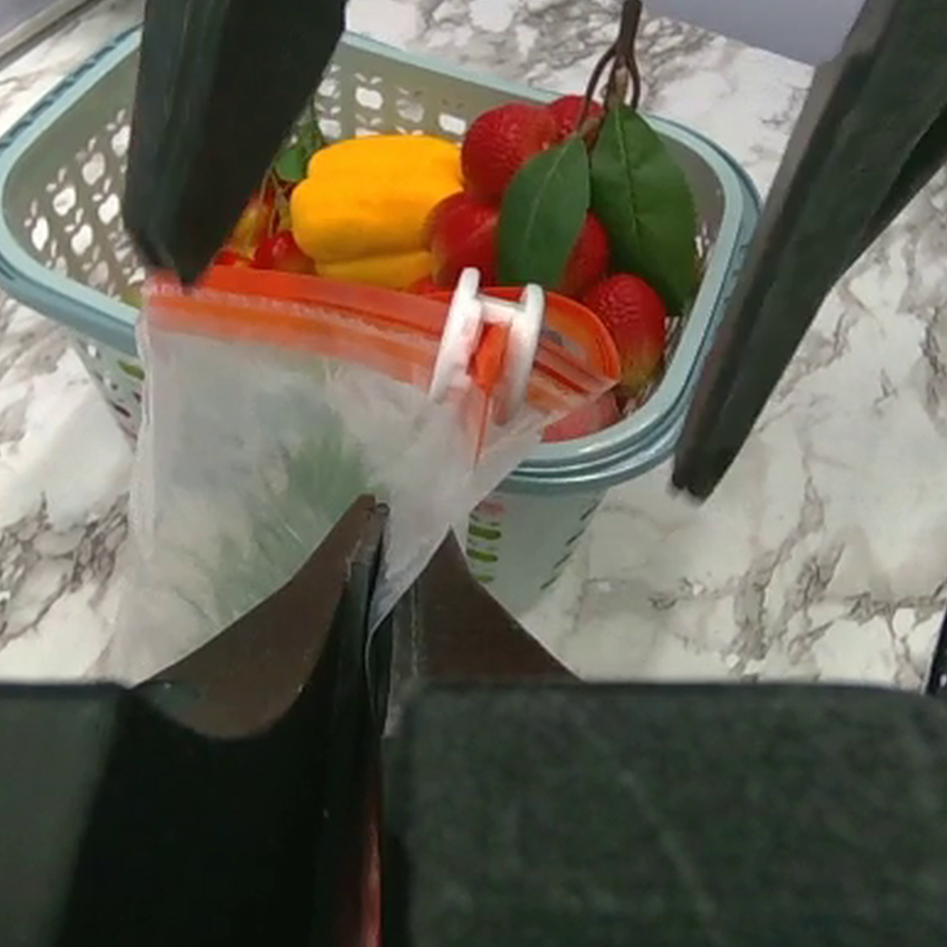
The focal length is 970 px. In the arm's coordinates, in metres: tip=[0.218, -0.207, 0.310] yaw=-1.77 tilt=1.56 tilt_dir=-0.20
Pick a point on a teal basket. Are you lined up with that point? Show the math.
Teal basket: at (45, 219)
Where the gripper would land if it went straight down: (396, 917)
Offset right in the picture ~ -0.152 m
Offset up in the picture ~ 0.233 m
Picture right, in the arm's axes = (cos(yaw), sin(yaw)) = (cos(-1.77), sin(-1.77)) = (-0.198, -0.980)
Picture up, in the arm's axes = (-sin(yaw), cos(yaw)) = (0.980, -0.198)
Move = offset right * picture right + offset up * picture up = -0.152 * (-0.198, -0.980) + 0.233 * (0.980, -0.198) = (0.258, 0.103) m
Target = tip + move = (0.218, -0.207) + (0.258, 0.103) = (0.476, -0.104) m
Length of the move = sqrt(0.258**2 + 0.103**2) = 0.278 m
Lined up (within 0.02 m)? 0.278 >= 0.02, so no
